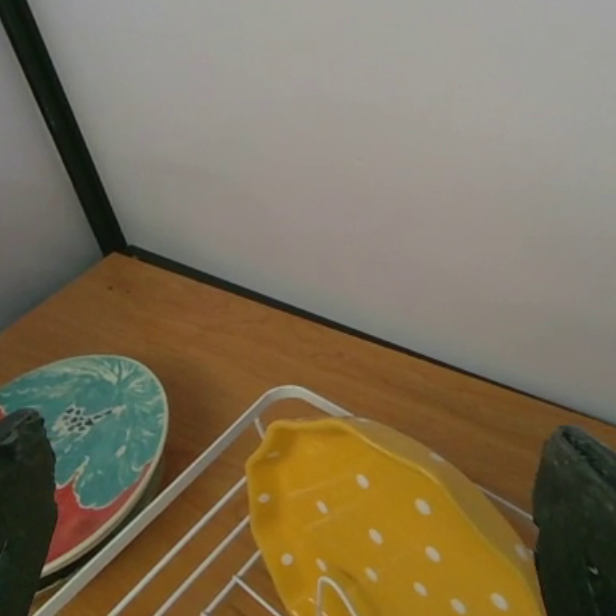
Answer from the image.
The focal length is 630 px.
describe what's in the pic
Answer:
A polka-dot dish sits in a wire rack on a wooden surface, with a round painted plate-like item to the left and dark gripper fingers at both sides.
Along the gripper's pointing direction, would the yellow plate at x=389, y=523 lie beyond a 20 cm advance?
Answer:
No
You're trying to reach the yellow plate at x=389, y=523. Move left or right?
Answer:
Right
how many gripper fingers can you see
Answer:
two, one on each side
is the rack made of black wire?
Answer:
no, the wire is white
